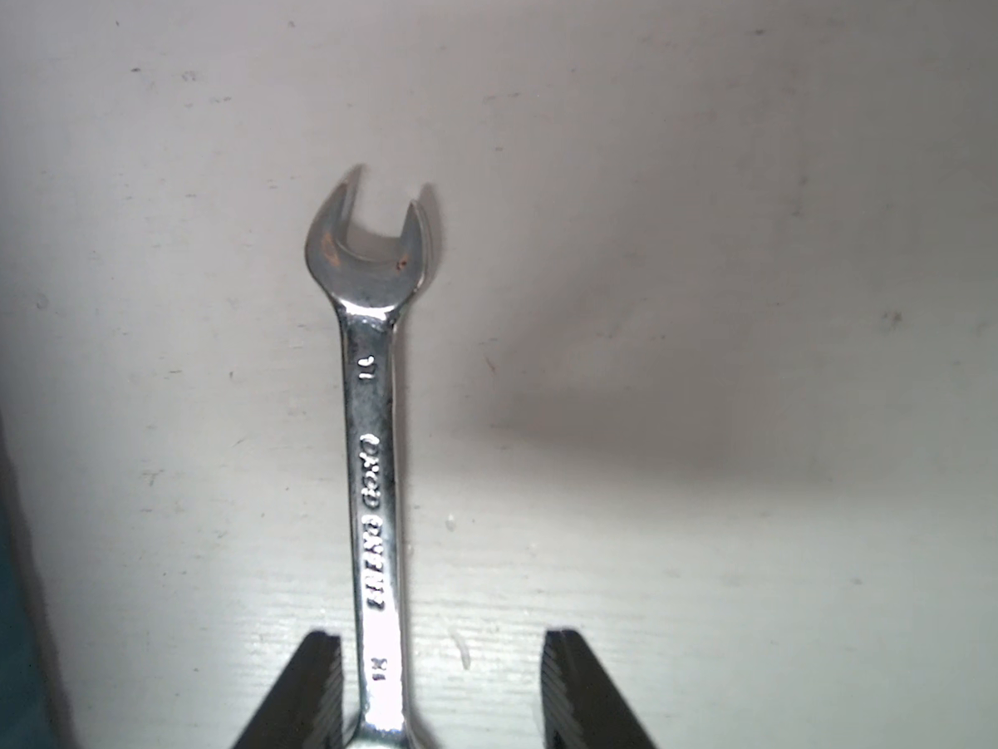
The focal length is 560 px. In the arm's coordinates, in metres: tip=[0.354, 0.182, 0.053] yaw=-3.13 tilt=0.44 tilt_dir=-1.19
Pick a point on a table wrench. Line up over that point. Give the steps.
Table wrench: pixel (375, 468)
Where the gripper would land: (461, 557)
Gap right in the image ≈ -0.020 m
Gap up in the image ≈ 0.020 m
Image right, in the arm's axes = (cos(yaw), sin(yaw)) = (cos(-3.13), sin(-3.13)) = (-1.000, -0.012)
Image up, in the arm's axes = (-sin(yaw), cos(yaw)) = (0.012, -1.000)
Move = gap right × image right + gap up × image up = -0.020 × (-1.000, -0.012) + 0.020 × (0.012, -1.000) = (0.020, -0.020) m
Target = tip + move = (0.354, 0.182) + (0.020, -0.020) = (0.374, 0.162) m
Distance to move = √(0.020² + (-0.020)²) = 0.028 m
Lined up before the move (within 0.02 m)? 0.028 ≥ 0.02, so no
